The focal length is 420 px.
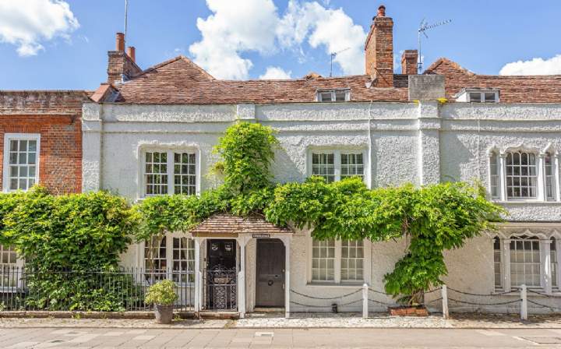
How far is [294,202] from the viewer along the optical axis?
40.1 feet

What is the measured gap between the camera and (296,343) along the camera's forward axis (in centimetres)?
955

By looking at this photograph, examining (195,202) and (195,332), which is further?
(195,202)

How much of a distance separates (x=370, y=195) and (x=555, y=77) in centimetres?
1033

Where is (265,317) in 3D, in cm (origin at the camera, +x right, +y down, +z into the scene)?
(-44, 412, 1211)

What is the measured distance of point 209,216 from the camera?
1269 cm

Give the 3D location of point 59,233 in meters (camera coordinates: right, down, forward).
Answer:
(-6.56, 1.75, 12.48)

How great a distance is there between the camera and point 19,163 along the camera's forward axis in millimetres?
13875

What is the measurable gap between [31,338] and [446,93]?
15.4 metres

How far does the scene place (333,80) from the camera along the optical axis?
57.6 feet

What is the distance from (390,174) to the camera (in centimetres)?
1352

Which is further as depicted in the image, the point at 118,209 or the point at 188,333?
the point at 118,209

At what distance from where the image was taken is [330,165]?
13.7m

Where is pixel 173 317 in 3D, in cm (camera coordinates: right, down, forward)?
(-301, 402, 1183)

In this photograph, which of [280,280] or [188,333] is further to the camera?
[280,280]

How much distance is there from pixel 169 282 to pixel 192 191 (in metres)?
3.31

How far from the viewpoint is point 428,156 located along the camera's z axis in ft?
43.9

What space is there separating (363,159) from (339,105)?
194 centimetres

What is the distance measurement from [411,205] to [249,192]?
15.6 ft

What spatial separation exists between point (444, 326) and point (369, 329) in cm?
205

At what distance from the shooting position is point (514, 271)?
13414mm
